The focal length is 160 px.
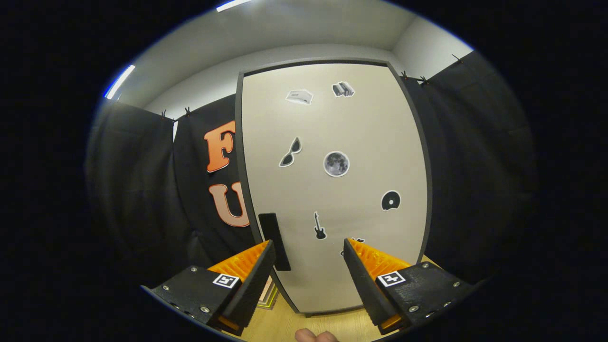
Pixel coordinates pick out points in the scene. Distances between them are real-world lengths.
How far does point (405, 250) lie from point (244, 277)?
26.9 cm

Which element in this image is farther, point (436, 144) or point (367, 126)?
point (436, 144)

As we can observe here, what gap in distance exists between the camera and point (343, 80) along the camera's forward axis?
8.12 inches

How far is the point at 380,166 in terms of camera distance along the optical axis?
212 millimetres

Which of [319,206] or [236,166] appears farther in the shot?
[236,166]

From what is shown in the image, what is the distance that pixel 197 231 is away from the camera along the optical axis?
77.2 cm

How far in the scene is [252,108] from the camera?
215 millimetres

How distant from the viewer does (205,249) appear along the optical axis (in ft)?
2.49

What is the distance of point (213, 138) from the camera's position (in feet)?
2.75

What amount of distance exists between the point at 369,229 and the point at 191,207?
1.04 metres

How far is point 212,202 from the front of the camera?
0.80 meters

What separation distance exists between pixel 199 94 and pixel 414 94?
1.89 metres

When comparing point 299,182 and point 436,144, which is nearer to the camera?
point 299,182

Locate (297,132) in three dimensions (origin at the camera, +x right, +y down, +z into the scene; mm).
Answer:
(-16, -73, 214)

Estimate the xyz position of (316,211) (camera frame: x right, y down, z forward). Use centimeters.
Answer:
(1.1, 5.6, 21.8)

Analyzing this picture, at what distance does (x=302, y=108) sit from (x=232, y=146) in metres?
0.75

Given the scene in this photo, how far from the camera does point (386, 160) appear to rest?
211 mm

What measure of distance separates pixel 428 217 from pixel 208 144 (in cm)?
111.5

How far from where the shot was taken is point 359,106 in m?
0.21

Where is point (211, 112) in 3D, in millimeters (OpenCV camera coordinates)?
(-703, -539, 883)

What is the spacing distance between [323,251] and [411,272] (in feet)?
0.58
